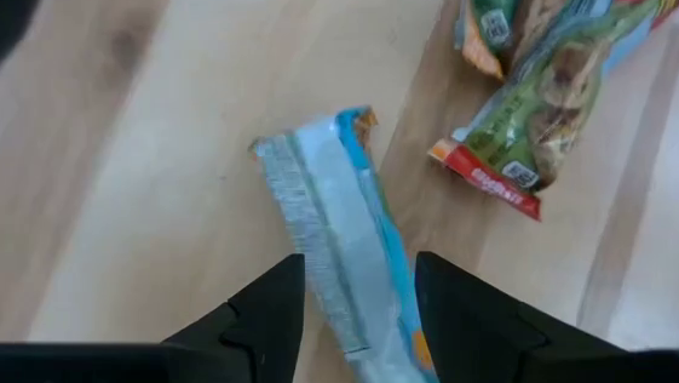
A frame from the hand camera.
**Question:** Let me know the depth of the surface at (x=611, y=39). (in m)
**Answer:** About 0.132 meters.

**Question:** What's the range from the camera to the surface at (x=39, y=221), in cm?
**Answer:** About 12.2 centimeters.

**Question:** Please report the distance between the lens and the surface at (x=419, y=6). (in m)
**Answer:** About 0.146 meters.

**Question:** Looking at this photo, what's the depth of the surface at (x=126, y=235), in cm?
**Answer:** About 12.6 centimeters.

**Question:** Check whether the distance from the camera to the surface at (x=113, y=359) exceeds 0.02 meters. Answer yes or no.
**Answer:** Yes.

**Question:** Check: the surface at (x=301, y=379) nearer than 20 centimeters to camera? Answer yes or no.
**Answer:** Yes.

